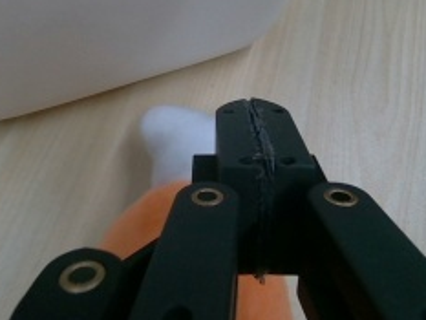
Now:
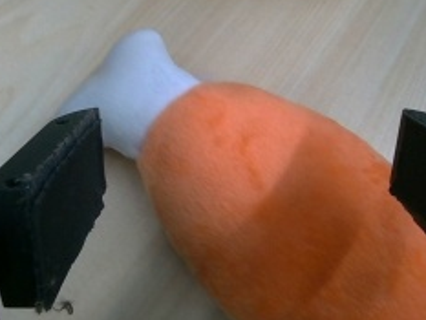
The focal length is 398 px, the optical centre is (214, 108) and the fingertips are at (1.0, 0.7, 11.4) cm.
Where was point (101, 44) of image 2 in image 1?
out of view
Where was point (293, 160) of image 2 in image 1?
out of view
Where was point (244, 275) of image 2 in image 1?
out of view
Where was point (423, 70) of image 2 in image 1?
[334, 128]
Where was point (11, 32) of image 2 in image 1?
out of view
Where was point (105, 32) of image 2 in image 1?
out of view
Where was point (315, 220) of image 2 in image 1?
out of view
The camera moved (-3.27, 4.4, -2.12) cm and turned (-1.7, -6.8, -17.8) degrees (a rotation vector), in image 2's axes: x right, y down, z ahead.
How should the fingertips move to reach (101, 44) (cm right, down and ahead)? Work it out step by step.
In image 1: out of view, so can't triangulate
Depth ≈ 18.1 cm
Right of the camera = (x − centre x) × depth ÷ focal length = (101 − 214) × 18.1 ÷ 398 = -5.1 cm
Down from the camera = (y − centre y) × depth ÷ focal length = (44 − 108) × 18.1 ÷ 398 = -2.9 cm
Offset = (right, down, depth) − fingertips = (-5.1, -2.9, 18.1) − (1.0, 0.7, 11.4) = (-6.1, -3.6, 6.7) cm
Between the fingers? no
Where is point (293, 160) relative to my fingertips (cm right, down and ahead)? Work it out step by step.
In image 1: out of view, so can't triangulate
Depth ≈ 12.1 cm
Right of the camera = (x − centre x) × depth ÷ focal length = (293 − 214) × 12.1 ÷ 398 = 2.4 cm
Down from the camera = (y − centre y) × depth ÷ focal length = (160 − 108) × 12.1 ÷ 398 = 1.6 cm
Offset = (right, down, depth) − fingertips = (2.4, 1.6, 12.1) − (1.0, 0.7, 11.4) = (1.4, 0.9, 0.7) cm
Between the fingers? maybe
